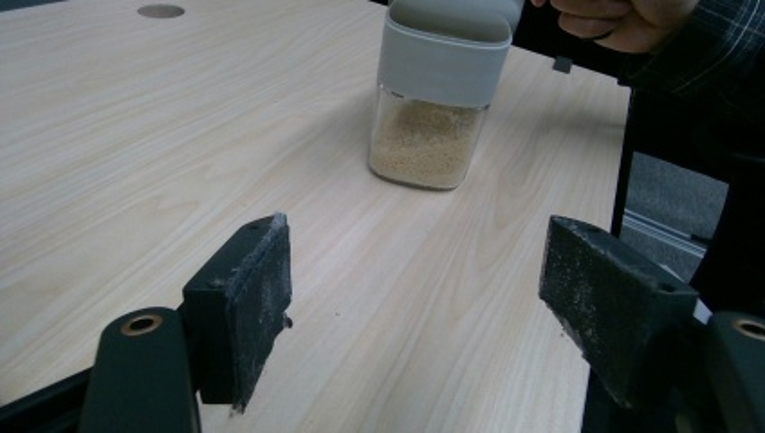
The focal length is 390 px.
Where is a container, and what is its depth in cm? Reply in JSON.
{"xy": [448, 40], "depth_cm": 20.7}
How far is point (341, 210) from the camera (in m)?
0.252
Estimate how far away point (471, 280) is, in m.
0.226
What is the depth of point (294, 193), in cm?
25.7
